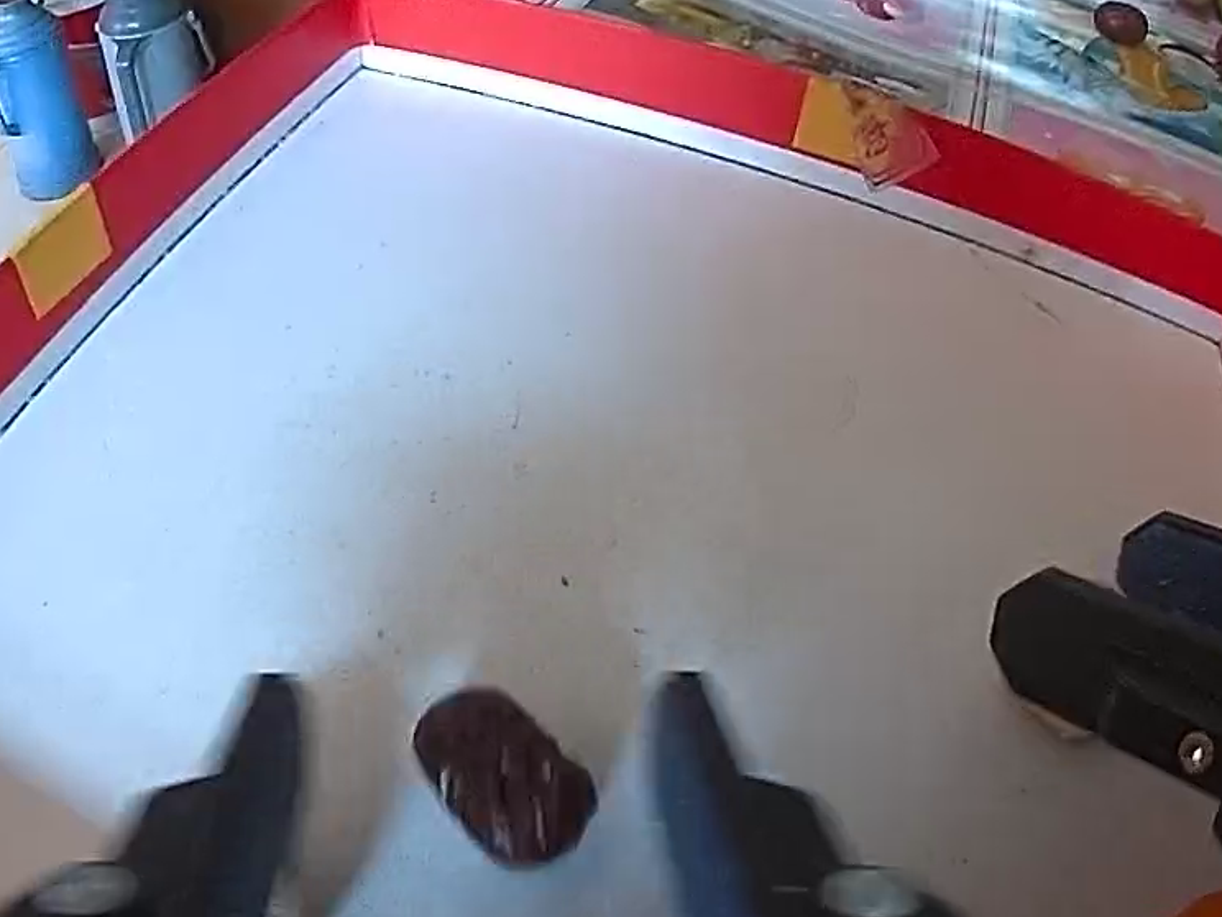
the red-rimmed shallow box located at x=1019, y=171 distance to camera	22 centimetres
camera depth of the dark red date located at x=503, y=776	14 centimetres
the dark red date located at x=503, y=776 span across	2 centimetres
